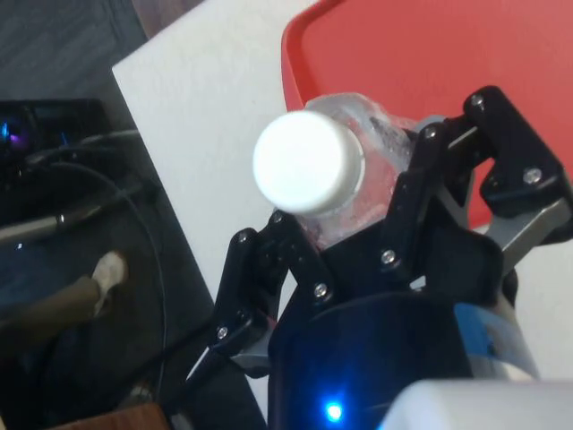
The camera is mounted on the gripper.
Question: Need to know if the surface at (55, 31) is further from the camera than the surface at (500, 20). Yes or no?
Answer: yes

Question: Please tell me the depth of the surface at (250, 50) as seen from the camera. Use a full sentence.
Answer: The distance between the camera and the surface at (250, 50) comes out to 59.5 centimeters.

Question: how far between the surface at (500, 20) and the surface at (80, 41)
Use a full sentence.
Answer: The straight-line distance between the surface at (500, 20) and the surface at (80, 41) is 152.3 centimeters.

Question: What distance is the surface at (80, 41) from the camera at? Use a full sentence.
Answer: The distance between the camera and the surface at (80, 41) comes out to 170.3 centimeters.

Question: dist the surface at (228, 67) to the surface at (360, 90)? Use a full sentence.
Answer: A string stretched from the surface at (228, 67) to the surface at (360, 90) would measure 15.6 centimeters.

Question: Please verify whether the lens is less than 40 centimeters from the surface at (194, 132). Yes or no?
Answer: no

Question: What distance separates the surface at (228, 67) from the camera? Use a full sentence.
Answer: The surface at (228, 67) has a depth from the camera of 61.0 centimeters.

Question: Is the separation between the surface at (360, 90) and the camera under 30 centimeters? Yes or no?
Answer: no

